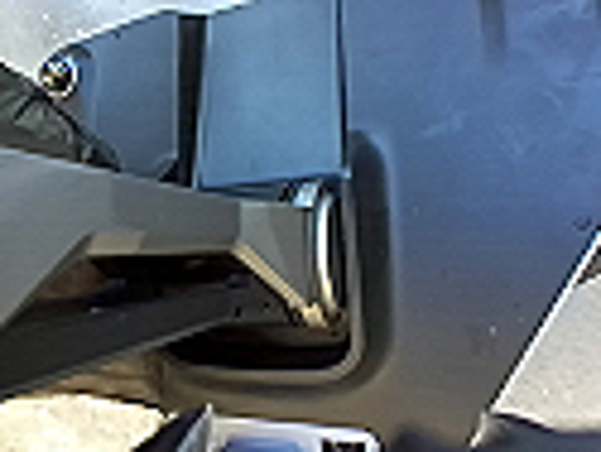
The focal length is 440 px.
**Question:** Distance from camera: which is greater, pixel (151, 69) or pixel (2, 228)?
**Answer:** pixel (151, 69)

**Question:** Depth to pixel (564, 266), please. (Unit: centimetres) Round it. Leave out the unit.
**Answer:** 35

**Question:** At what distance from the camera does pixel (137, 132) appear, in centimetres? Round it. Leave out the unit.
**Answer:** 51

